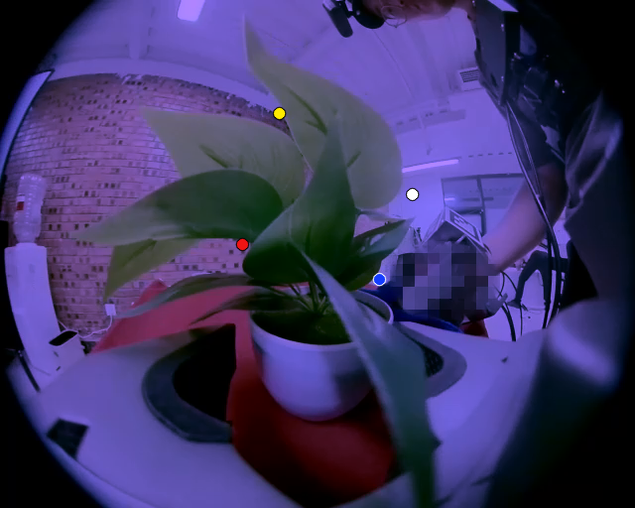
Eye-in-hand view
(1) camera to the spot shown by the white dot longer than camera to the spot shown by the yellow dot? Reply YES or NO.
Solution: YES
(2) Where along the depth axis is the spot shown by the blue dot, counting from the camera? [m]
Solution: Approx. 2.55 m
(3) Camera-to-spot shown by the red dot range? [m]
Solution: Approx. 1.36 m
